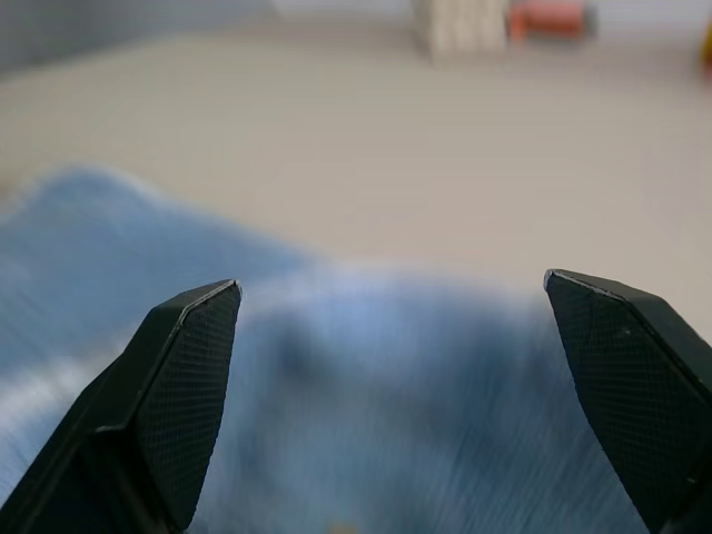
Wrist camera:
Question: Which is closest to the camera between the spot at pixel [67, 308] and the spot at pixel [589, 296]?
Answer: the spot at pixel [589, 296]

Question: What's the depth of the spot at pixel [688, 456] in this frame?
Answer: 0.060 metres

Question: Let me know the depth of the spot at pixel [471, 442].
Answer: 0.113 metres

